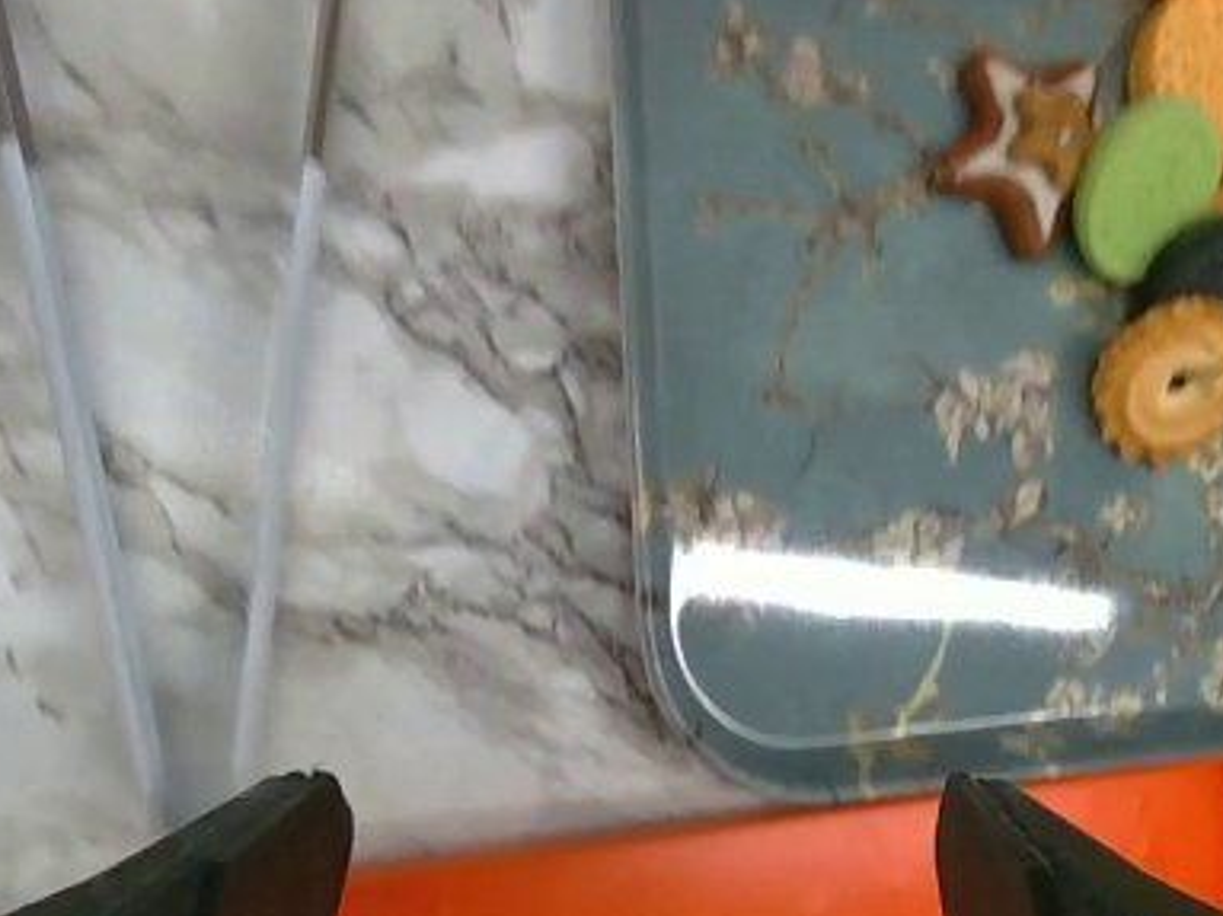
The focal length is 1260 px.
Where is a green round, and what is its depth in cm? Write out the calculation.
Position in the image: (1154, 167)
Opposite edges: (1081, 242), (1210, 119)
Apparent size = sqrt((1210 - 1081)^2 + (242 - 119)^2) = 178 px
True size: about 4.4 cm
Depth = focal length * true size / apparent size = 1260 * 4.4 / 178 = 31.1 cm
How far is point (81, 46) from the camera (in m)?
0.256
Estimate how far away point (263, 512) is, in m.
0.273
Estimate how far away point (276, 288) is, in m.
0.271
